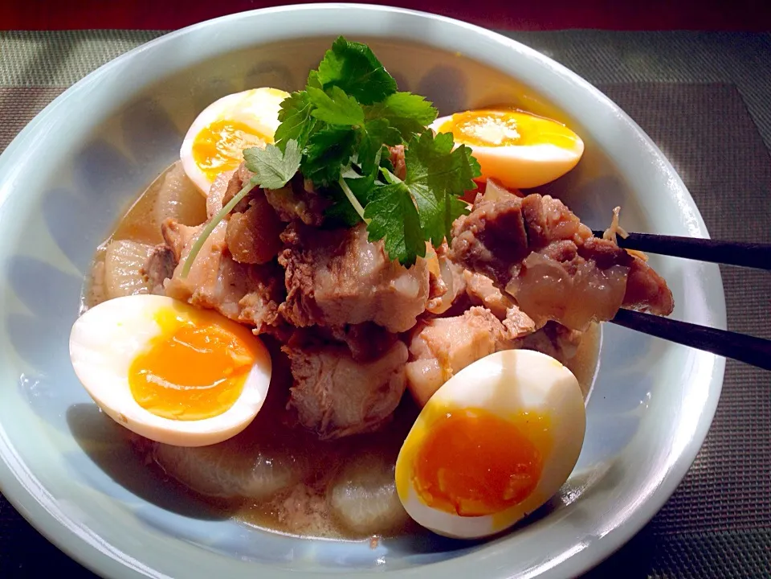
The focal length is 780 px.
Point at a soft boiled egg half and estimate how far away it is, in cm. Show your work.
Position in the image: (169, 369)
Endpoints: (70, 335), (264, 400)
Span in pixels = sqrt((264 - 70)^2 + (400 - 335)^2) = 205 px
True span: about 5.7 cm
Distance from the camera = focal length * true span / span in pixels = 780 * 5.7 / 205 = 21.7 cm
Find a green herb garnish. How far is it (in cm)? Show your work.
Position in the image: (361, 154)
Endpoints: (279, 116), (464, 205)
Span in pixels = sqrt((464 - 279)^2 + (205 - 116)^2) = 205 px
True span: about 5.3 cm
Distance from the camera = focal length * true span / span in pixels = 780 * 5.3 / 205 = 20.2 cm
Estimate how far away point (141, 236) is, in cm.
27.2
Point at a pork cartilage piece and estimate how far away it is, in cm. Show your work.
Position in the image: (554, 263)
Endpoints: (454, 223), (671, 310)
Span in pixels = sqrt((671 - 454)^2 + (310 - 223)^2) = 234 px
True span: about 5.7 cm
Distance from the camera = focal length * true span / span in pixels = 780 * 5.7 / 234 = 19.0 cm
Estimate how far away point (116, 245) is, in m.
0.262
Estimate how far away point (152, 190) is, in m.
0.282
